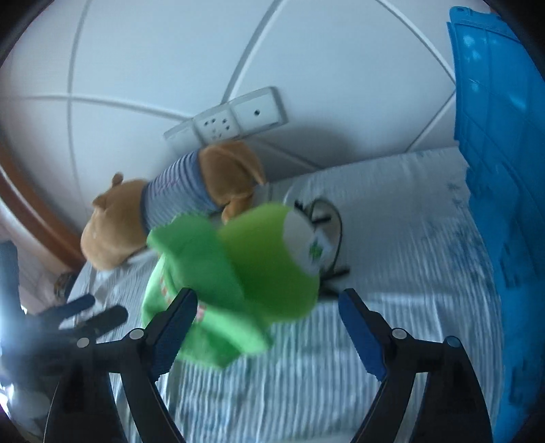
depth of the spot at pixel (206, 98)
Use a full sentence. The spot at pixel (206, 98) sits 0.334 metres from the camera.
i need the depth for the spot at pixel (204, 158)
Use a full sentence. Along the camera's viewing axis, the spot at pixel (204, 158) is 0.317 metres out.
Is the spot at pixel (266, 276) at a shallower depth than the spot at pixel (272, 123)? Yep
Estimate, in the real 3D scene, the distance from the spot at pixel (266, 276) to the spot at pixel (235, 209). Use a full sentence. The spot at pixel (266, 276) and the spot at pixel (235, 209) sit about 0.207 metres from each other.
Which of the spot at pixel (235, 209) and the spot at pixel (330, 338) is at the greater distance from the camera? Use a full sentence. In this photo, of the spot at pixel (235, 209) and the spot at pixel (330, 338), the more distant one is the spot at pixel (235, 209).
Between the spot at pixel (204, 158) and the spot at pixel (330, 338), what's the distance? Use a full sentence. The distance from the spot at pixel (204, 158) to the spot at pixel (330, 338) is 0.315 metres.
